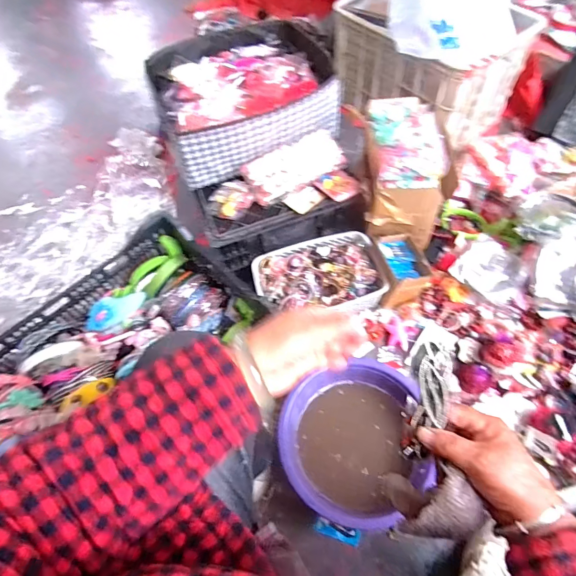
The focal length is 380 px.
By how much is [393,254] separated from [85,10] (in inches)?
83.89

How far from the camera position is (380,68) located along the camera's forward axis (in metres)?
1.150

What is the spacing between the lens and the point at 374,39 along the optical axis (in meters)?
1.114

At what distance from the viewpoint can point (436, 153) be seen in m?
0.823

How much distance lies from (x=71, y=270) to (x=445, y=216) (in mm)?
1010

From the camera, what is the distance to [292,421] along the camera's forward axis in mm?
764

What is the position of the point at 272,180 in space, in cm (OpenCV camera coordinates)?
(-3.5, -24.1, 85.8)

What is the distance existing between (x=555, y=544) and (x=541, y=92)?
142.7 cm

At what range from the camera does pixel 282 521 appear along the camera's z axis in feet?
2.478

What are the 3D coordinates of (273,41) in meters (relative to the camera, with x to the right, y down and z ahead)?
(-0.038, -0.645, 0.998)

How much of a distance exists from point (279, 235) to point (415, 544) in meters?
0.692

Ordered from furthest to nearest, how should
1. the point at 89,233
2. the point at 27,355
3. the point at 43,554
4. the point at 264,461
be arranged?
the point at 89,233
the point at 27,355
the point at 264,461
the point at 43,554

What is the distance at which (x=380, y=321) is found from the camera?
0.927 metres

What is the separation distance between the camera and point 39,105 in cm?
163.0

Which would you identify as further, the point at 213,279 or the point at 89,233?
the point at 89,233

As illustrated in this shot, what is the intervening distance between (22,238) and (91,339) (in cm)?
42.1

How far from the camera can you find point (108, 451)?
27.7 cm

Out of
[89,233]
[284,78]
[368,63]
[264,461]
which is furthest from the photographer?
[368,63]

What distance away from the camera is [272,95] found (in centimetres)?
90.1

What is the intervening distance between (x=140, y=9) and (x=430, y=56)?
1.740 metres

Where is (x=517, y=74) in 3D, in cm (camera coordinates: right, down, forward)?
(70.3, -65.6, 117.1)

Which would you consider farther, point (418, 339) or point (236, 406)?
point (418, 339)

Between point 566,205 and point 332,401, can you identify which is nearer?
point 332,401
